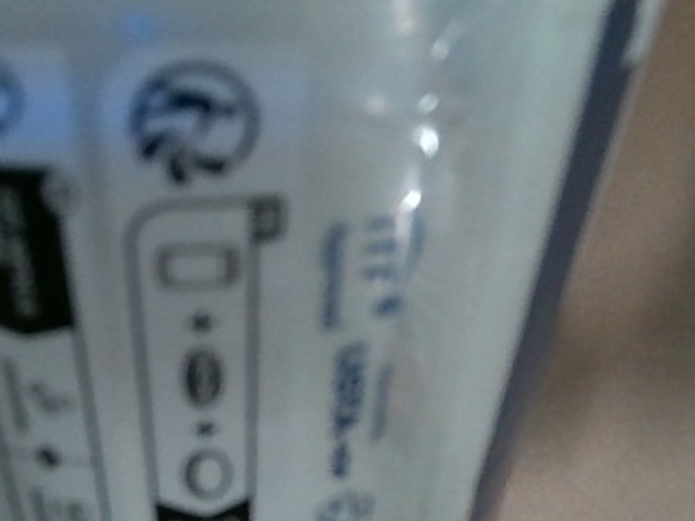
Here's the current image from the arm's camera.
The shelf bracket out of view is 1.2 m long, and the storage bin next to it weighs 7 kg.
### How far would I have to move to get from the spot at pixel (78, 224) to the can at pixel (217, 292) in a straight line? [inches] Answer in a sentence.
The distance of the spot at pixel (78, 224) from the can at pixel (217, 292) is about 0.4 inches.

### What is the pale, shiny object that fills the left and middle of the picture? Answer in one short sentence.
It is a package or container with a printed label and a shiny, plastic-like surface.

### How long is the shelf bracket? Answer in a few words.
1.2 m

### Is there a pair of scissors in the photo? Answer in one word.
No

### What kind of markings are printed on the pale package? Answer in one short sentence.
It has black symbols and outlines along with some blue lettering.

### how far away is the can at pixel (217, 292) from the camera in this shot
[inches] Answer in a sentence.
Along the camera's viewing axis, the can at pixel (217, 292) is 2.3 inches out.

